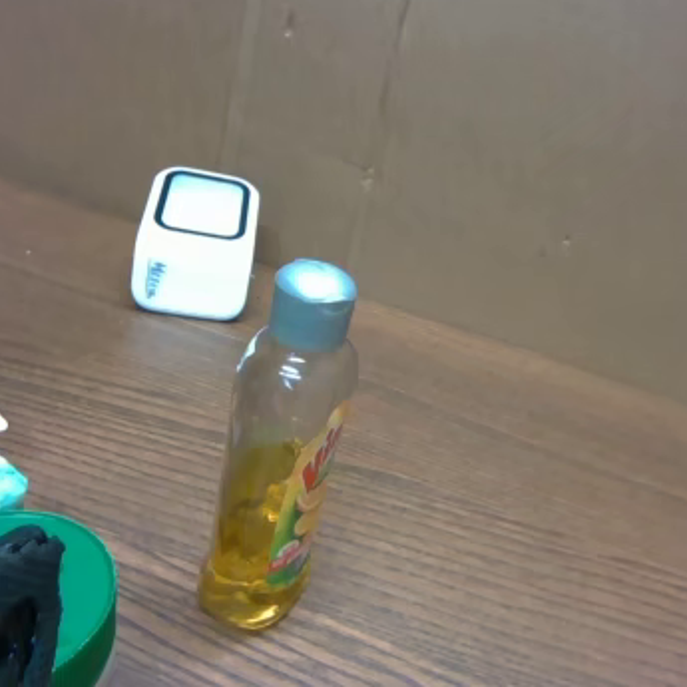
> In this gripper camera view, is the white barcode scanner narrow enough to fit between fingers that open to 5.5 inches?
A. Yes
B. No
A
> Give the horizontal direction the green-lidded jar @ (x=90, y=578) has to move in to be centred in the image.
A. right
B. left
A
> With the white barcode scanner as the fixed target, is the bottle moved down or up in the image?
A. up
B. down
A
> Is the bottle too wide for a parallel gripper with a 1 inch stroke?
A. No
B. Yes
B
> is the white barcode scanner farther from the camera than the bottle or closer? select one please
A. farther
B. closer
A
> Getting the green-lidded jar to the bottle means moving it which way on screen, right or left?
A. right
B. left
A
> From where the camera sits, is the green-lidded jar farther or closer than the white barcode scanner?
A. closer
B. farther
A
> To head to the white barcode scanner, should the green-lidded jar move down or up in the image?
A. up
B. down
A
